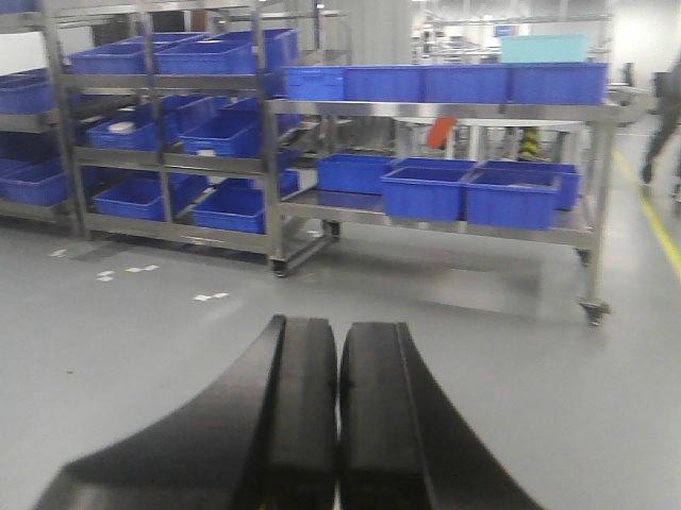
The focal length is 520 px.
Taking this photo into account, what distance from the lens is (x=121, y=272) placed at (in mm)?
2674

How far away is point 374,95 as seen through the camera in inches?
84.32

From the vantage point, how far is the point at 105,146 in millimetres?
2823

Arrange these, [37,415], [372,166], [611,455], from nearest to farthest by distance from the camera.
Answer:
[611,455], [37,415], [372,166]

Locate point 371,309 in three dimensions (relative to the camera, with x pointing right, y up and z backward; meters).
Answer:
(0.189, -0.340, -2.275)

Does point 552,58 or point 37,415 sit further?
point 552,58

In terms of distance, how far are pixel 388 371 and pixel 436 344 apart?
1974 mm

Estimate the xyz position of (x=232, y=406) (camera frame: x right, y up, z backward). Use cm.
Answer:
(-1.4, -2.6, -7.8)

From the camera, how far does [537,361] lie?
1.85 m

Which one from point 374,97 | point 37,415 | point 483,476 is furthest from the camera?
point 374,97

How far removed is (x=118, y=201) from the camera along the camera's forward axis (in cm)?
302.1

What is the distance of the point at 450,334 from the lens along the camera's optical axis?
6.707ft

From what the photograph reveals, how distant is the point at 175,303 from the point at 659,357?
1.92 m

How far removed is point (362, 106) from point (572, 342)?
3.953 ft

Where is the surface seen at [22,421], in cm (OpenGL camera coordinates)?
(-94.3, -58.8, -163.4)

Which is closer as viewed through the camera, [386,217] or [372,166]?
[386,217]

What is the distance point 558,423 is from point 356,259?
1.37m

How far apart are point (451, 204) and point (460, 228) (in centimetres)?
11.3

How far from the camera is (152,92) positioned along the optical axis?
258.9 cm

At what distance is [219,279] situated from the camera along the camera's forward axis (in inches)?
100.90

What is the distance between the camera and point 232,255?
284.5 centimetres

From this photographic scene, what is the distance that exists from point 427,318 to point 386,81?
0.98m

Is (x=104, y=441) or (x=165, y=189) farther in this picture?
(x=165, y=189)
